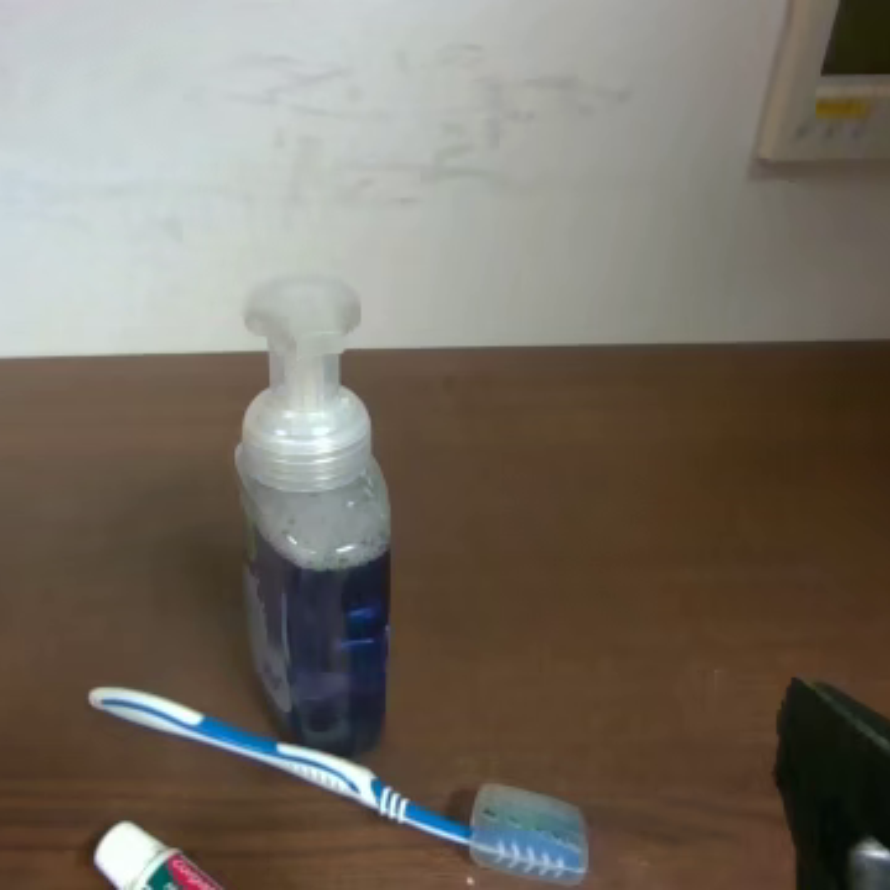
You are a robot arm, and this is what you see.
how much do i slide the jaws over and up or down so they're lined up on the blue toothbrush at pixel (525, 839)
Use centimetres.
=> 5.9 centimetres right / 14.5 centimetres down
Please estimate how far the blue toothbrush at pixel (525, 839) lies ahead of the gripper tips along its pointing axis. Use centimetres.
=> ~10.4 centimetres
